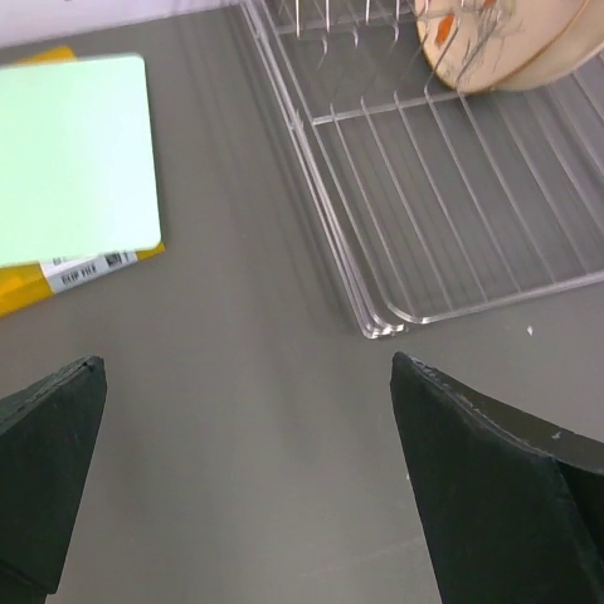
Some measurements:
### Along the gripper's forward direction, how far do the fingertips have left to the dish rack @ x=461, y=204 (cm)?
25.9 cm

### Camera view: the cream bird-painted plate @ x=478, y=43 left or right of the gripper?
Right

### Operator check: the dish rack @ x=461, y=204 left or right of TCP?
Right

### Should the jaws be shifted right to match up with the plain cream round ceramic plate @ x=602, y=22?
Yes

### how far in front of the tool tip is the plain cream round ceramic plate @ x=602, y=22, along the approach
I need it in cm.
28.8 cm

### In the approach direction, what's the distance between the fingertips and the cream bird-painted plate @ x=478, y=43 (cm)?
34.5 cm

